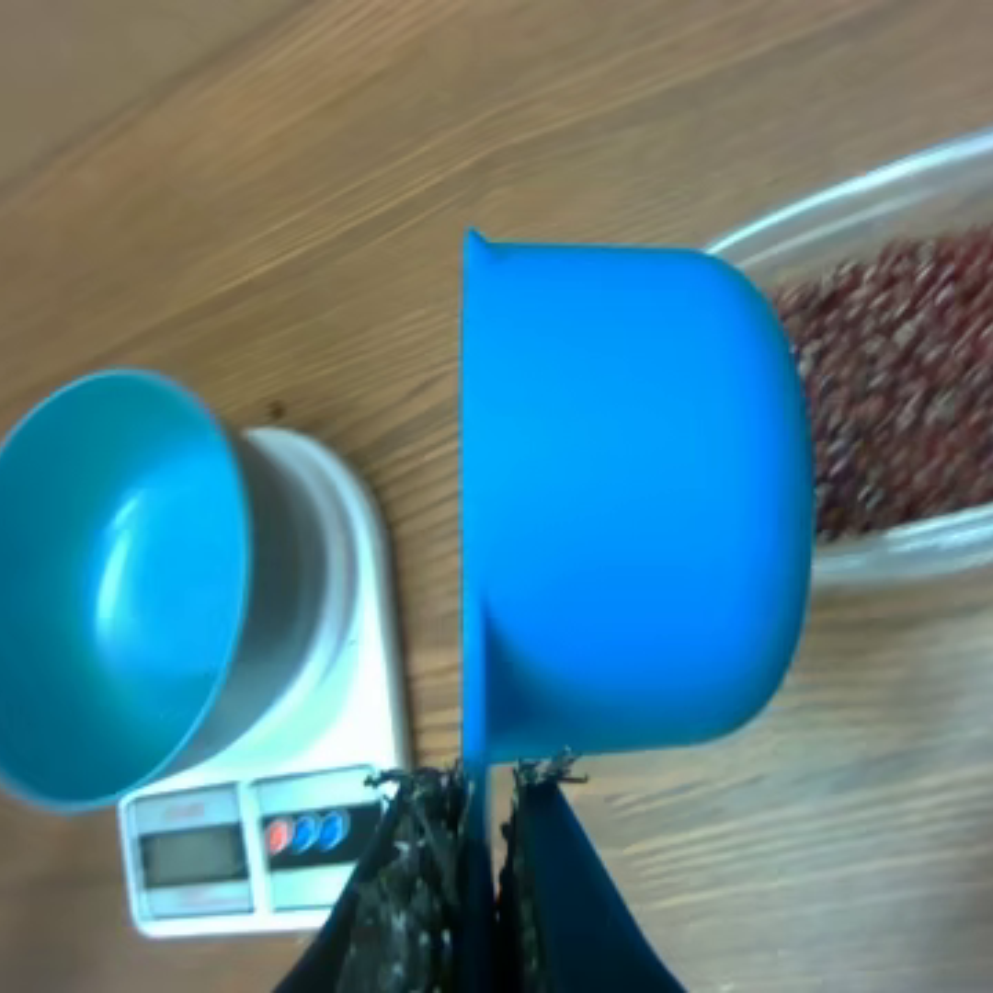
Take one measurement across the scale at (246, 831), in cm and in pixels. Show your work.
Real size ≈ 20.5 cm
Edge pixels: (212, 934), (363, 490)
Size in pixels = √((363 − 212)² + (934 − 490)²) = 469 px
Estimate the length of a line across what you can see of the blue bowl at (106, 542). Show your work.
Real size ≈ 16.6 cm
Edge pixels: (38, 802), (156, 376)
Size in pixels = √((156 − 38)² + (802 − 376)²) = 442 px
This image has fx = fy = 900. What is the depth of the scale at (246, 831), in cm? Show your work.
Depth = focal length × real size / size in pixels = 900 × 20.5 / 469 = 39.3 cm
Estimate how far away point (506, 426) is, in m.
0.089
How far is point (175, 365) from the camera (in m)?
0.490
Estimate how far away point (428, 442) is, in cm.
40.6
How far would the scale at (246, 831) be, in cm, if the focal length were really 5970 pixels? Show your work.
Depth = focal length × real size / size in pixels = 5970 × 20.5 / 469 = 260.9 cm
